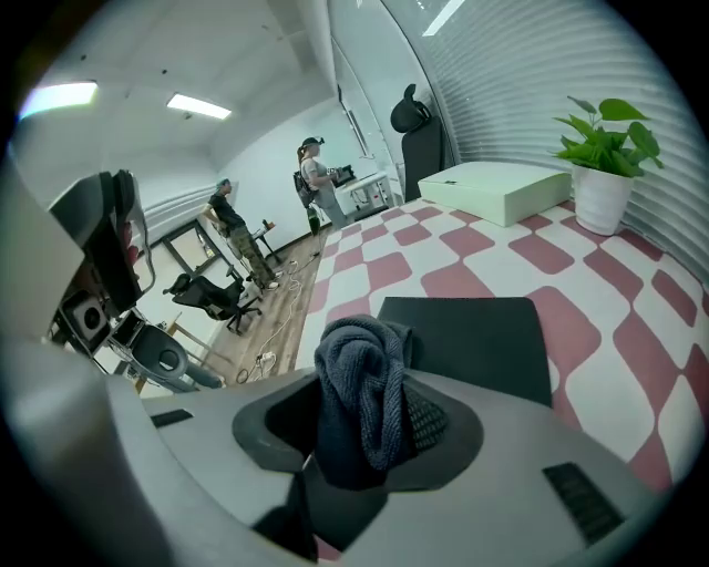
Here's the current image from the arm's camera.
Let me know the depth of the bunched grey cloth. about 8.2 centimeters
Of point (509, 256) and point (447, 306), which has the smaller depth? point (447, 306)
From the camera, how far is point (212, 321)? about 227.9 centimeters
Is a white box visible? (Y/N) Y
